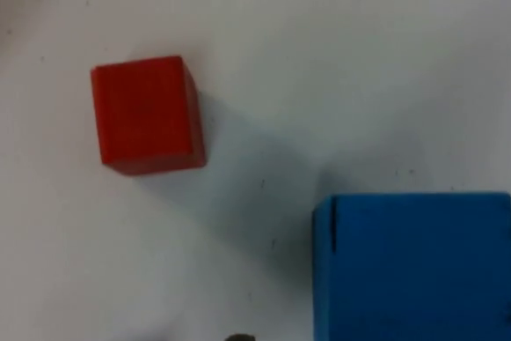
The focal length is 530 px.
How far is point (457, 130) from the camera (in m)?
0.201
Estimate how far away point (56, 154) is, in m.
0.194
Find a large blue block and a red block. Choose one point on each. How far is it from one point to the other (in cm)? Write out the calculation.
Large blue block: pixel (413, 285), depth ≈ 14.2 cm
Red block: pixel (145, 109), depth ≈ 16.7 cm
Gap in the image plane ≈ 9.3 cm
Depth gap = 16.7 - 14.2 = 2.5 cm
Total distance = √(gap in the image plane² + depth gap²) = √(9.3² + 2.5²) = 9.6 cm
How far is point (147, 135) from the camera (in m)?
0.167
